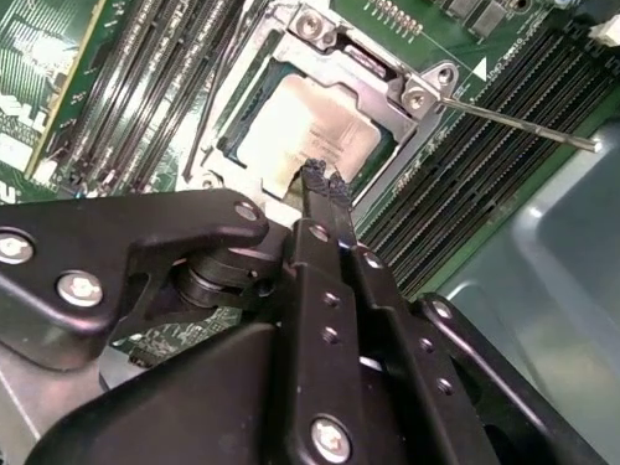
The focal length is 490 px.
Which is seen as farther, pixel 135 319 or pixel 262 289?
pixel 262 289

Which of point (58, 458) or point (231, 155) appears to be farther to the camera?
point (231, 155)

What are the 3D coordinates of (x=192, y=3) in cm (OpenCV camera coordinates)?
(-3.9, -7.6, 16.1)

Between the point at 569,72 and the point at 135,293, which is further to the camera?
the point at 569,72

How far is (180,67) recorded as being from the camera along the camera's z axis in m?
0.171

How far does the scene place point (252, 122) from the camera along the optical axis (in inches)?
7.10

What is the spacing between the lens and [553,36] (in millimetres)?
174

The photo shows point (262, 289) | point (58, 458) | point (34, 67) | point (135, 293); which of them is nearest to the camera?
point (58, 458)

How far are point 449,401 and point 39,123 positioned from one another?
0.575ft

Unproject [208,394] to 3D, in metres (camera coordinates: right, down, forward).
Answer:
(-0.014, 0.023, 0.068)

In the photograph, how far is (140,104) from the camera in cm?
17.6

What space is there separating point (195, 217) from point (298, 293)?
1.08 inches

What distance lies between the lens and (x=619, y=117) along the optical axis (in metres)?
0.190

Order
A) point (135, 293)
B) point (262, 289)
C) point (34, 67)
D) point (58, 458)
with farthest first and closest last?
point (34, 67) → point (262, 289) → point (135, 293) → point (58, 458)

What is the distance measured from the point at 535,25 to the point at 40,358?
0.181m

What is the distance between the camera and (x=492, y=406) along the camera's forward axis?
0.105 meters

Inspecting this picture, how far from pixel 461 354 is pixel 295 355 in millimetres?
51

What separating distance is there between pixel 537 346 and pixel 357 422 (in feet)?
0.414

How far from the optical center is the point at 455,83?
18.1 cm

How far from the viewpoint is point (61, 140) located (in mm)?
168

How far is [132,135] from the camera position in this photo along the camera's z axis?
0.182 metres

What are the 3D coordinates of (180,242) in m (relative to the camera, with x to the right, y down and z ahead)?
(-0.025, 0.002, 0.094)
